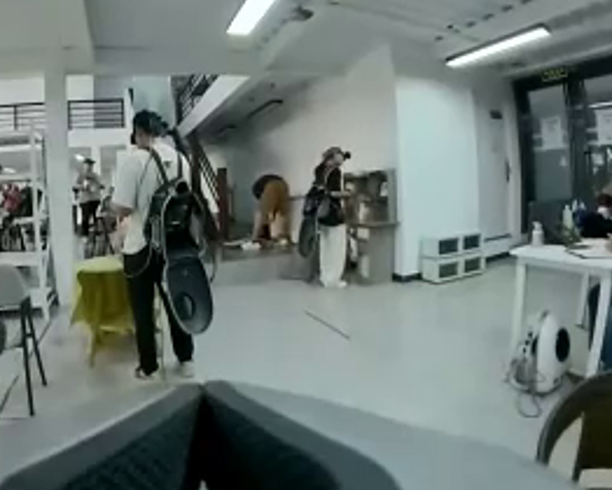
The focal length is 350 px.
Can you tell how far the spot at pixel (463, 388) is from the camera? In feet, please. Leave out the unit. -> 6.7
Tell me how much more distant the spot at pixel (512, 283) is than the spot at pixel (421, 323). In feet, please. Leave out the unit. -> 3.0
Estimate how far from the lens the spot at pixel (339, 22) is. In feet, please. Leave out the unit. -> 10.8
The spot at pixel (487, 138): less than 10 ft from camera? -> No
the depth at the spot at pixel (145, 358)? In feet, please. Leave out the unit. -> 6.1
